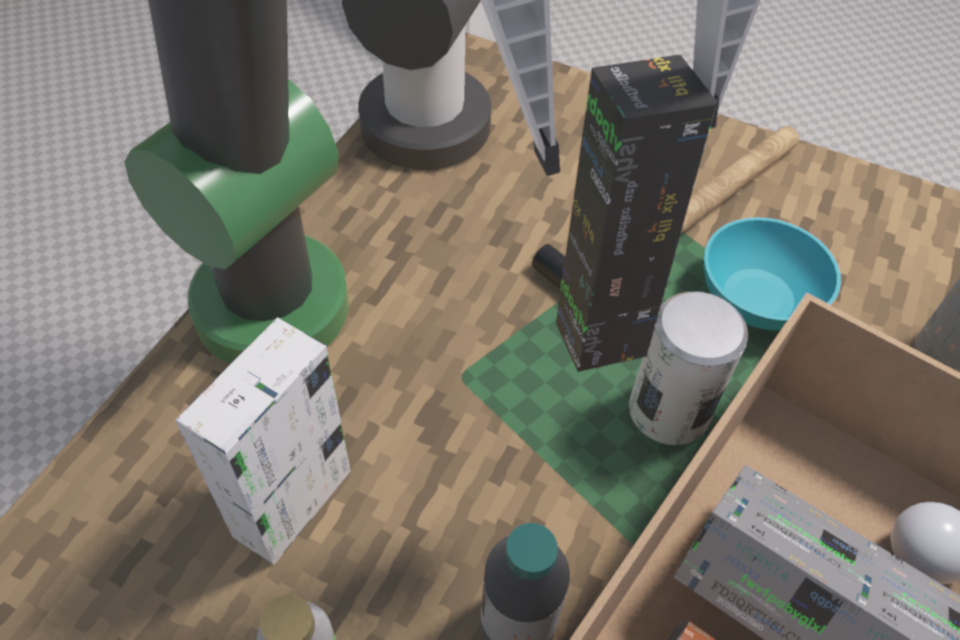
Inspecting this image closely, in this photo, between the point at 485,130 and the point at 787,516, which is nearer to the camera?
the point at 787,516

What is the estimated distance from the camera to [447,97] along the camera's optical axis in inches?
33.52

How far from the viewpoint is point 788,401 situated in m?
0.724

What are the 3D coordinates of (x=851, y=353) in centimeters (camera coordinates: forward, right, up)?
(64.7, 27.7, -2.5)

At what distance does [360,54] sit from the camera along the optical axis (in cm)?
197.6

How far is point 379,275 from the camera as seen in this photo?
2.616 ft

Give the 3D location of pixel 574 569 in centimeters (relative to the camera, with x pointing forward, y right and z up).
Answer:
(63.5, 6.9, -18.3)

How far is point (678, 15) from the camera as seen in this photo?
210.3 centimetres

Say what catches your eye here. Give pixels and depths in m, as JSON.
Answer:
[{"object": "bottle", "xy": [524, 585], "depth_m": 0.512}, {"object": "can", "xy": [687, 367], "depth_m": 0.610}]

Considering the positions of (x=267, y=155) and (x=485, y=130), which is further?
(x=485, y=130)

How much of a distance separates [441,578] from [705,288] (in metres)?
0.363

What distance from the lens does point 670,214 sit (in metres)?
0.417

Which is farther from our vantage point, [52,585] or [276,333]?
[52,585]

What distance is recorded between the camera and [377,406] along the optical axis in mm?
713

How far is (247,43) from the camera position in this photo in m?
0.494

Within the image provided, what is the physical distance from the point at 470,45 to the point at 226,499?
0.640m

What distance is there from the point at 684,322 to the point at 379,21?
0.383 meters

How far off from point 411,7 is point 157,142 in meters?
0.272
